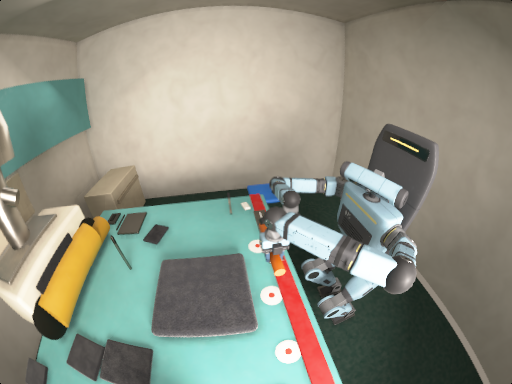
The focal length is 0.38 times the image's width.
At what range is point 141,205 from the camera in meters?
2.764

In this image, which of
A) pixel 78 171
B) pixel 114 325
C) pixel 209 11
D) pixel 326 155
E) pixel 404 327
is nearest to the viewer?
pixel 114 325

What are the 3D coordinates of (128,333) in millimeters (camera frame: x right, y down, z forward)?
(-599, 664, 587)

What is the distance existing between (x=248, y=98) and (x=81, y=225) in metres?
2.556

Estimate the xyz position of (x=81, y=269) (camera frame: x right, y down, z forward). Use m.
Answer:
(-0.989, 0.439, 0.707)

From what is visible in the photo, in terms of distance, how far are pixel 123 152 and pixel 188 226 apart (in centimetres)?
228.0

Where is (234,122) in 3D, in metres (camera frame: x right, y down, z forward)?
(-0.322, -1.040, 2.741)

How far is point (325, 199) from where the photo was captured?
3009mm

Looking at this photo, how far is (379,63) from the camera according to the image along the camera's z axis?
1.787 m

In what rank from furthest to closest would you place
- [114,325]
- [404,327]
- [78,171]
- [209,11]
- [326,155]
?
[326,155] > [78,171] > [209,11] > [404,327] > [114,325]

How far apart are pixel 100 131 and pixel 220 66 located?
216.1cm

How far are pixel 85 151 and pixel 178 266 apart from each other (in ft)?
9.586

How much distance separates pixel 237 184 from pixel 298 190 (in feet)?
7.261

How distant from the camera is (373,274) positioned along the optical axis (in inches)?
14.73

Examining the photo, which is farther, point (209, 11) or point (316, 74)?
point (316, 74)

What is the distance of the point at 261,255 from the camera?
1.077 meters

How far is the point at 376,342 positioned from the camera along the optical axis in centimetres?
105.1

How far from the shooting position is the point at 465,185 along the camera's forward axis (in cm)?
101.7

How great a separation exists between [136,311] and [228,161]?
258.3 centimetres

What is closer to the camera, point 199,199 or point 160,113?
point 160,113

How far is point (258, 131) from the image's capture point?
2.883m

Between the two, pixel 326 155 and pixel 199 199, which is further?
pixel 326 155

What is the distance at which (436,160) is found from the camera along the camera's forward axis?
22.38 inches
